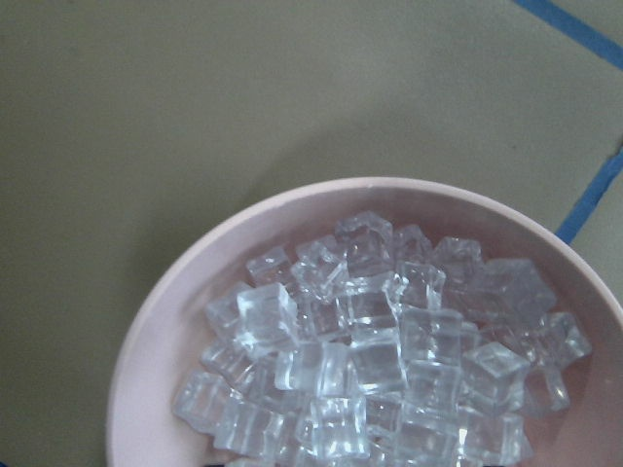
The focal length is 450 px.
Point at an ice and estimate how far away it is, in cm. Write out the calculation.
Position in the image: (200, 401)
Edge pixels: (192, 426), (210, 374)
Apparent size = √((210 − 192)² + (426 − 374)²) = 55 px
Real size ≈ 2.5 cm
Distance = focal length × real size ÷ apparent size = 450 × 2.5 ÷ 55 = 20.5 cm
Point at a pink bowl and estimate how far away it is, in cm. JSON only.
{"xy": [167, 338], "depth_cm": 19.4}
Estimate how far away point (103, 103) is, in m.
0.259
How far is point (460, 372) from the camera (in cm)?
19.4
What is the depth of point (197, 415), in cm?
20.9
